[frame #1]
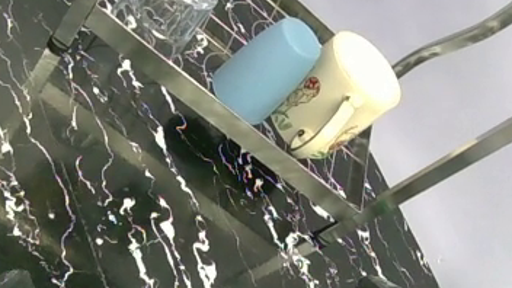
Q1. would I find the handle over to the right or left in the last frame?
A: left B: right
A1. B: right

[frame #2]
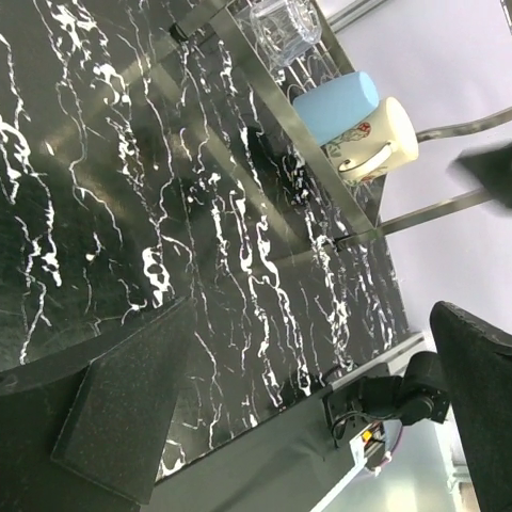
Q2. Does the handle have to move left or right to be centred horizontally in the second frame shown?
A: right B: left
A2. B: left

